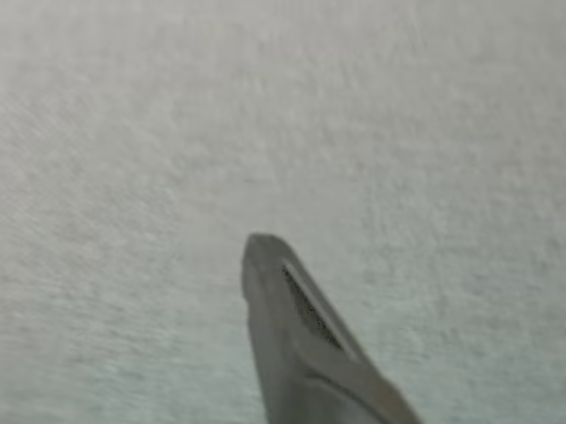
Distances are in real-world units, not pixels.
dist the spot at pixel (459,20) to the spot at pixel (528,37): 2.2 centimeters
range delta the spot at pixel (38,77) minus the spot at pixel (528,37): -4.2 centimeters
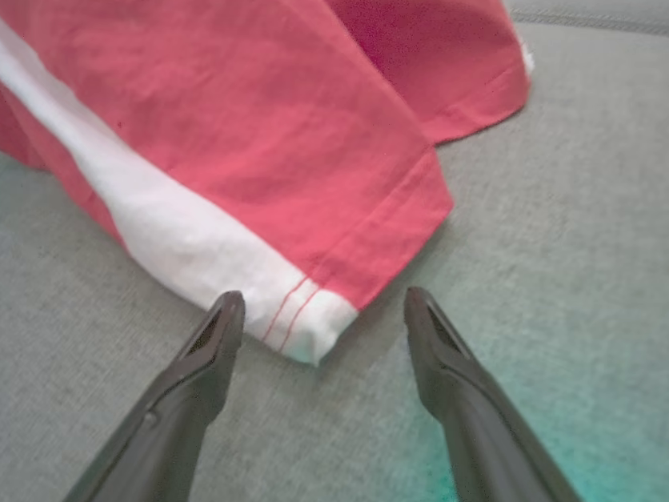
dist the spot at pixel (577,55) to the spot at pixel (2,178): 30.0 centimeters
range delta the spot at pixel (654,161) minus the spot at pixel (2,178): -4.9 centimeters
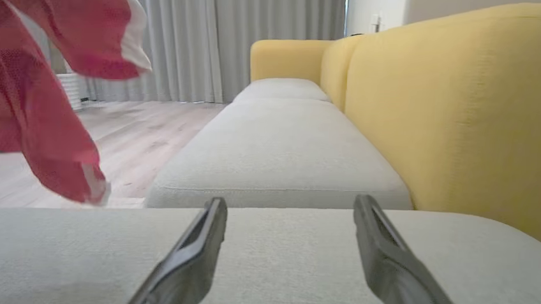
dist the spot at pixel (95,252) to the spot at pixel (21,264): 7.0 centimeters
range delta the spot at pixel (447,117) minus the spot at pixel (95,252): 23.2 centimeters
